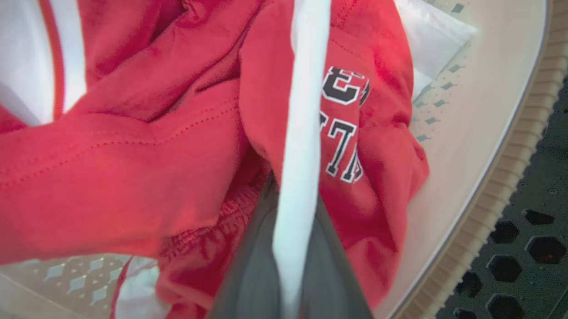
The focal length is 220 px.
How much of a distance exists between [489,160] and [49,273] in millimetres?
223

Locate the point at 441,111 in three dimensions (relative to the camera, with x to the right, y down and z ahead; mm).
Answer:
(101, -31, 138)

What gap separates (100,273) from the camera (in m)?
0.12

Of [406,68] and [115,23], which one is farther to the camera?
[406,68]

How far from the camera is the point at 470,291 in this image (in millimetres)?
210

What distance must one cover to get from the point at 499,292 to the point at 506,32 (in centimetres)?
22.0

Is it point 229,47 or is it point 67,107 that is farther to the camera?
point 229,47

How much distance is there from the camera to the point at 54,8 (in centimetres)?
7.2

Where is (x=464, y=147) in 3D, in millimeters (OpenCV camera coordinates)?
(97, -7, 115)

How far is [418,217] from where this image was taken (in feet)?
0.39

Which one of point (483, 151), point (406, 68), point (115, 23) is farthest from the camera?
point (406, 68)

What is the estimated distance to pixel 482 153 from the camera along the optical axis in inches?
4.13

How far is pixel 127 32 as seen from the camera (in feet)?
0.29

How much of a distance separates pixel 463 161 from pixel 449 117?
34 mm

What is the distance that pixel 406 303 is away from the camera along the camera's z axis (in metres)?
0.10

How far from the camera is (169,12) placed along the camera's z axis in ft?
0.32
